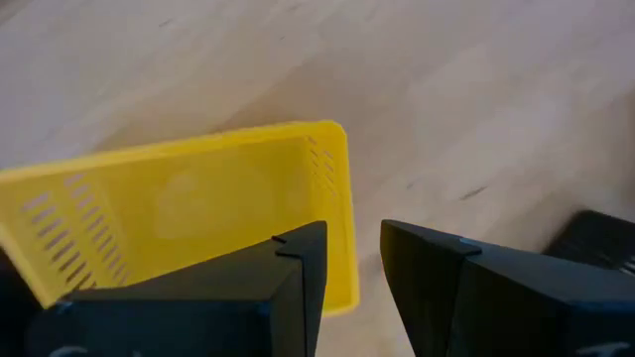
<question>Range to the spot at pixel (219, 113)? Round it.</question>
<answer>I'd say 19 cm.</answer>
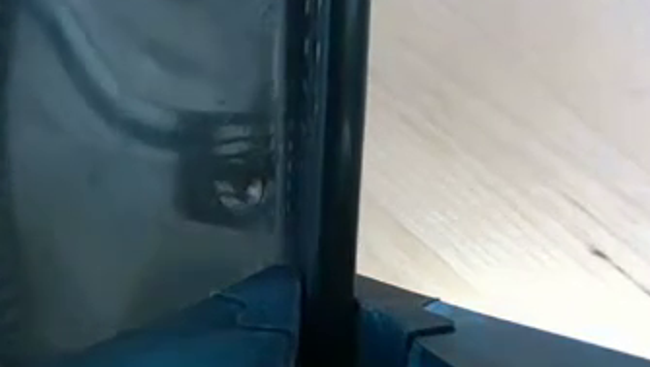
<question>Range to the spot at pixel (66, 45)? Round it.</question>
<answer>I'd say 17 cm.</answer>
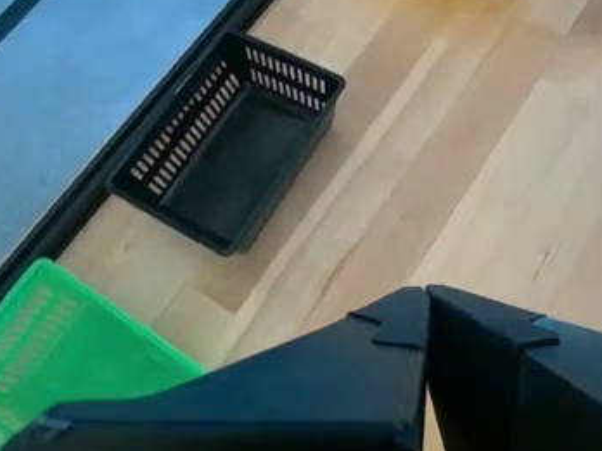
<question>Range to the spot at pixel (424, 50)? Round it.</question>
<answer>I'd say 48 cm.</answer>
